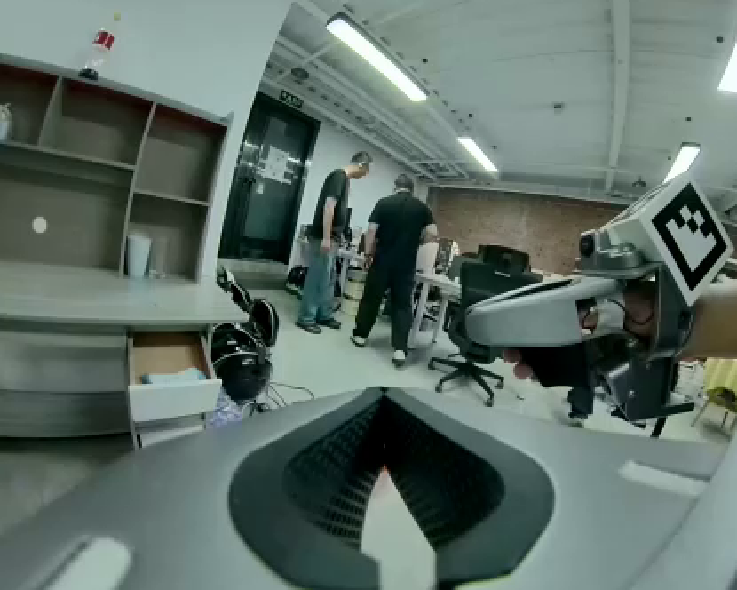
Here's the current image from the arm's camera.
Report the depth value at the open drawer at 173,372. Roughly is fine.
About 23 inches from the camera.
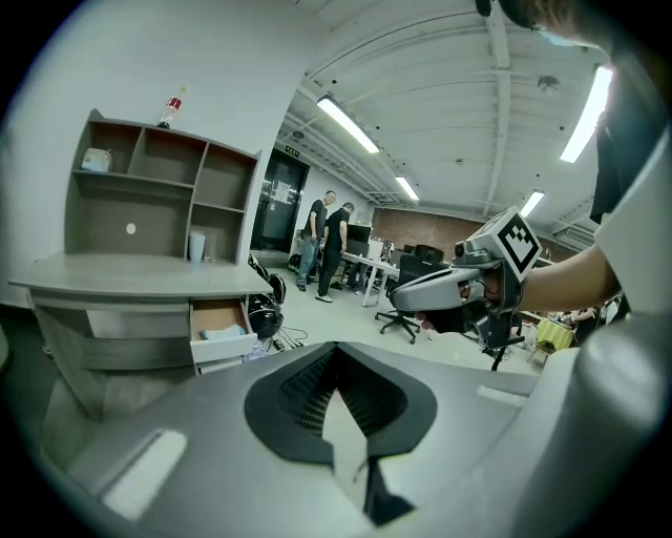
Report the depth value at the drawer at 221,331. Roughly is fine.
About 17 inches from the camera.
